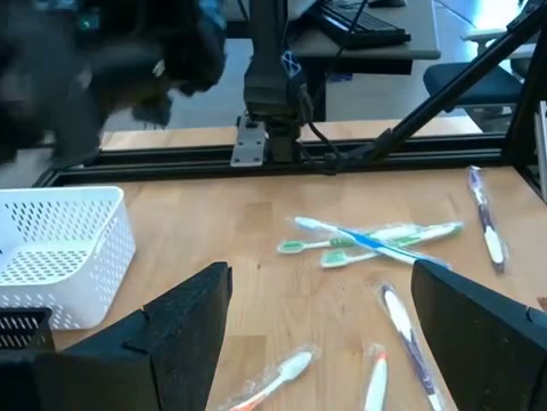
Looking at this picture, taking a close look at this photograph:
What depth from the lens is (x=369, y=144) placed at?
1.847 ft

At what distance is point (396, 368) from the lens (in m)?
0.33

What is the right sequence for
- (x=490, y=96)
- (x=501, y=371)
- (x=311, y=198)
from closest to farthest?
(x=501, y=371), (x=311, y=198), (x=490, y=96)

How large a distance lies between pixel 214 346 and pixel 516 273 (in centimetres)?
42.1

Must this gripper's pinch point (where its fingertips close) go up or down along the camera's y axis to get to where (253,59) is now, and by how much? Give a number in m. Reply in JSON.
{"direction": "up", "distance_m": 0.214}

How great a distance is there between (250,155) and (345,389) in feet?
1.25

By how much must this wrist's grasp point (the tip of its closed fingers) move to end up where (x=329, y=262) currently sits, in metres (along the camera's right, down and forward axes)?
(0.053, 0.046, 0.323)

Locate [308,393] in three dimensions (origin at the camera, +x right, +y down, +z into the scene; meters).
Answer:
(0.030, 0.162, 0.316)

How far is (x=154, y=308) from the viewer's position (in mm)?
75

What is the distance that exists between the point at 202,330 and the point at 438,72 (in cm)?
226.3

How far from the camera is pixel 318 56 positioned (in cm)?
87.0

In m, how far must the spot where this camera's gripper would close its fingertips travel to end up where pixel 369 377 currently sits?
0.26

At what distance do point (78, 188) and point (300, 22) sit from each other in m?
0.74

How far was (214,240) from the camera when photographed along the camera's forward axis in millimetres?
479

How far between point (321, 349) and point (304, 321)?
0.04m

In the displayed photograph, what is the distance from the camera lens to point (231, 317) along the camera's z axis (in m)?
0.38

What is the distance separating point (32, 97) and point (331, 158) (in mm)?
477

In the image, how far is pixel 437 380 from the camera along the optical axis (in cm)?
31.3

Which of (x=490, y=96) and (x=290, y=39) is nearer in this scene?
(x=290, y=39)

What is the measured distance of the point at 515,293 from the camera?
14.85 inches

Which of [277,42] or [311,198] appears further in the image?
[311,198]

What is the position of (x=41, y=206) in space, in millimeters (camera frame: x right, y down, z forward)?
(-284, 1, 458)

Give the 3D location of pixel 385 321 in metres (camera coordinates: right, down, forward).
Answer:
(0.113, 0.116, 0.365)

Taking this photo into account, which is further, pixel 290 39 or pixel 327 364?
pixel 290 39

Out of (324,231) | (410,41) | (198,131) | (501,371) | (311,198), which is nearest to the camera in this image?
(501,371)

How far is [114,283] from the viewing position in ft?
1.35

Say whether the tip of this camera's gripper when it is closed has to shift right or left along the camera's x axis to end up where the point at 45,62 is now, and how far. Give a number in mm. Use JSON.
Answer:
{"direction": "left", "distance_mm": 95}
